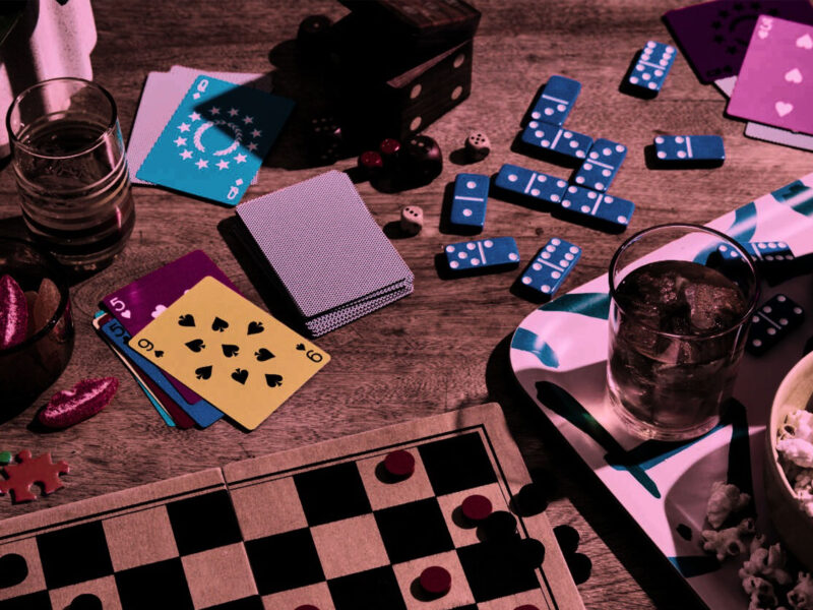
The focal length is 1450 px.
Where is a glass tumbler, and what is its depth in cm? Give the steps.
Pixel: (678, 327)
Edges: (660, 437), (694, 226)
Size in the image = sqrt((694 - 660)^2 + (437 - 226)^2) = 214 px
Physical size: about 9.5 cm
Distance from the camera = focal length * physical size / size in the image = 1450 * 9.5 / 214 = 64.4 cm
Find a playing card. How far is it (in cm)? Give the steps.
Pixel: (229, 351)
Edges: (153, 320), (304, 381)
Size in the image = sqrt((304 - 153)^2 + (381 - 320)^2) = 163 px
Physical size: about 7.6 cm
Distance from the camera = focal length * physical size / size in the image = 1450 * 7.6 / 163 = 67.6 cm
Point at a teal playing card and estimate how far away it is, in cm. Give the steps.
Pixel: (216, 140)
Edges: (155, 183), (277, 96)
Size in the image = sqrt((277 - 155)^2 + (183 - 96)^2) = 150 px
Physical size: about 7.9 cm
Distance from the camera = focal length * physical size / size in the image = 1450 * 7.9 / 150 = 76.4 cm
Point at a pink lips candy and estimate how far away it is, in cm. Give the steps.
Pixel: (78, 403)
Edges: (40, 422), (118, 381)
Size in the image = sqrt((118 - 40)^2 + (422 - 381)^2) = 88 px
Physical size: about 4.0 cm
Distance from the camera = focal length * physical size / size in the image = 1450 * 4.0 / 88 = 65.9 cm
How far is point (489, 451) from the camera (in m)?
0.654
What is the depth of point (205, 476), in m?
0.641
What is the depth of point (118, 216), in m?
0.706
